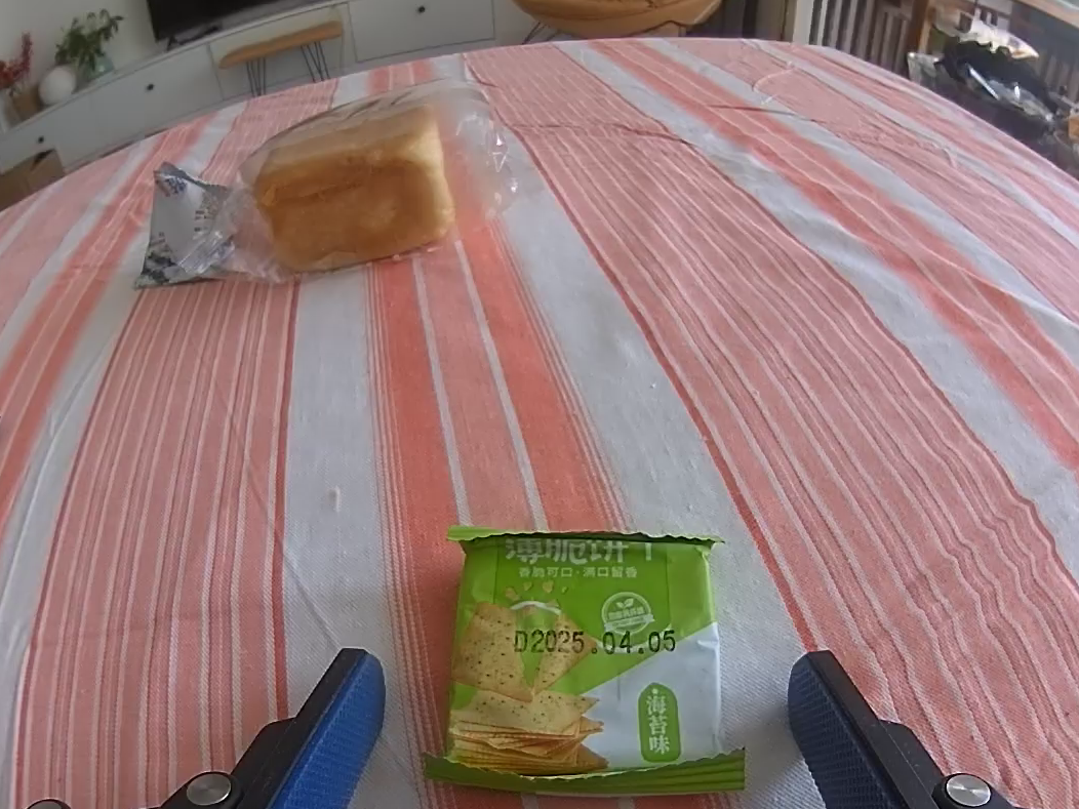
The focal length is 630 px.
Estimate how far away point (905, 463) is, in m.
0.15
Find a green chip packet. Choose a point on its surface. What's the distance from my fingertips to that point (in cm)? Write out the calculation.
Where the fingertips would meet: at (584, 666), depth: about 12.9 cm
Green chip packet: at (585, 646), depth: about 11.5 cm
Forward = object depth - fingertip depth = 11.5 - 12.9 = -1.4 cm
Right of the fingertips: about 0.0 cm
Down from the fingertips: about -0.8 cm
Total distance = sqrt(forward^2 + right^2 + down^2) = sqrt((-1.4)^2 + 0.0^2 + (-0.8)^2) = 1.6 cm
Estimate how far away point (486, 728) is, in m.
0.10
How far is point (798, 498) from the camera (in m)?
0.15
